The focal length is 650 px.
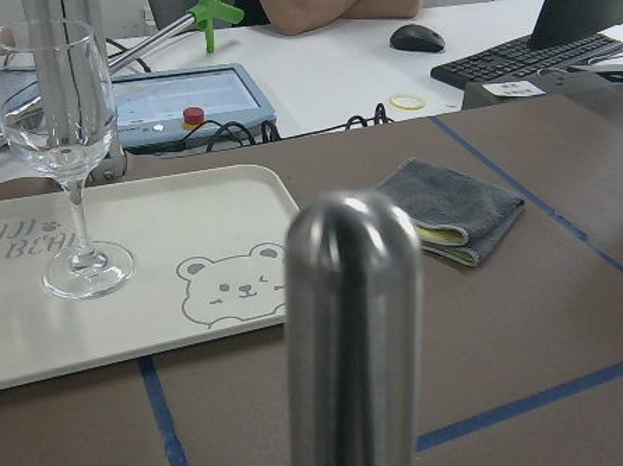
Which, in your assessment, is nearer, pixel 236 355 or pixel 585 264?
pixel 236 355

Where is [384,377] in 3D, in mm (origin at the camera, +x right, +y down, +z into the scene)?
(12, 23, 105)

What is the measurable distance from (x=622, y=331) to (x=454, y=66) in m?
0.78

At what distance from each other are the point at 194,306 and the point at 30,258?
0.15m

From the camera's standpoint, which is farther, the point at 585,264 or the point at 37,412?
the point at 585,264

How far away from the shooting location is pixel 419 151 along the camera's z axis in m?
0.71

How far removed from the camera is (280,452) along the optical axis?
39.3 cm

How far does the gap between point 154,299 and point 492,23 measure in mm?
1183

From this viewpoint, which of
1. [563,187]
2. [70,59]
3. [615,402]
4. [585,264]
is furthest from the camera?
[563,187]

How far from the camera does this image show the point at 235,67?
1080 mm

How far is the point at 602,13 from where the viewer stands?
95.1 centimetres

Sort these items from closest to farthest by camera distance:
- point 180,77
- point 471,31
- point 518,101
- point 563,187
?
point 563,187
point 518,101
point 180,77
point 471,31

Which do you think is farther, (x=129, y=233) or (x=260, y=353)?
(x=129, y=233)

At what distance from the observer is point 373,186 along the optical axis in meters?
0.65

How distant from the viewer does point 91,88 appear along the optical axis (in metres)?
0.42

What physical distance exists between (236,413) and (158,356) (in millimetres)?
74

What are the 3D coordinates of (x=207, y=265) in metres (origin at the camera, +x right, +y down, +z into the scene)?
(-0.085, 0.027, 0.532)

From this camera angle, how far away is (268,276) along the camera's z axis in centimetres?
52.3

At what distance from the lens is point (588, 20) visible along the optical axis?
92.9cm

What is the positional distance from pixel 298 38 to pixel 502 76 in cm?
41.9

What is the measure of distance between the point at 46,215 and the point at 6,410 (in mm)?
219

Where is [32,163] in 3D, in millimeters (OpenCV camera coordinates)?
(-186, -46, 432)

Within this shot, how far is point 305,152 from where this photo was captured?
698mm
